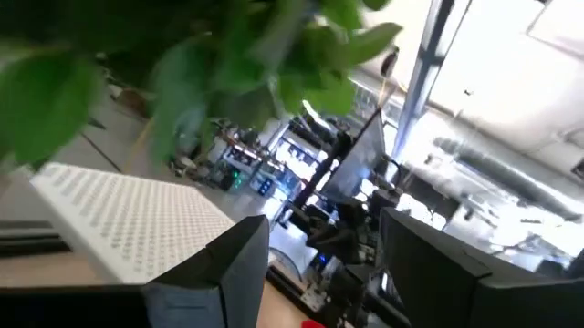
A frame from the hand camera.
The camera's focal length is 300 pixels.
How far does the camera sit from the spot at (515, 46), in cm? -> Depth: 295.4cm.
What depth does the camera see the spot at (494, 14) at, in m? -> The camera is 2.838m from the spot at (494, 14).
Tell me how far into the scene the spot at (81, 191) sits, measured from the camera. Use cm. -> The camera is 31.5cm from the spot at (81, 191).
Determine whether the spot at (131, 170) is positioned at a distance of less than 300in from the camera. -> Yes
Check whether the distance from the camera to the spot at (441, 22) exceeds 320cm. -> No
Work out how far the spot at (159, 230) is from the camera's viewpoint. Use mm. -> Maybe 350mm.
